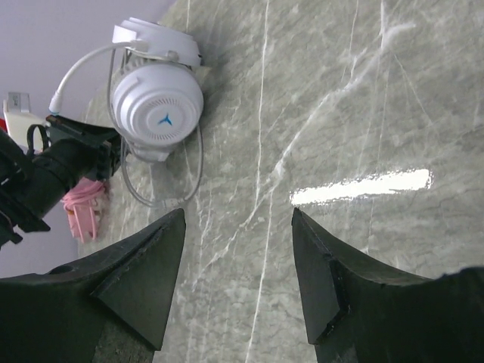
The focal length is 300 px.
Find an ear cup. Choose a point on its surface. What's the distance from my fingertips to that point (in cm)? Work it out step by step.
Where the fingertips would meet: at (237, 216), depth ≈ 14.9 cm
Ear cup: at (156, 98), depth ≈ 30.0 cm
Ahead = object depth - fingertip depth = 30.0 - 14.9 = 15.1 cm
Right of the fingertips ≈ -8.6 cm
Down from the fingertips ≈ -10.1 cm
Distance = √(ahead² + right² + down²) = √(15.1² + (-8.6)² + (-10.1)²) = 20.1 cm
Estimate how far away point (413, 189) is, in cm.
19.8
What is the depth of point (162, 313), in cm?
11.1
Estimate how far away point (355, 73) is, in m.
0.227
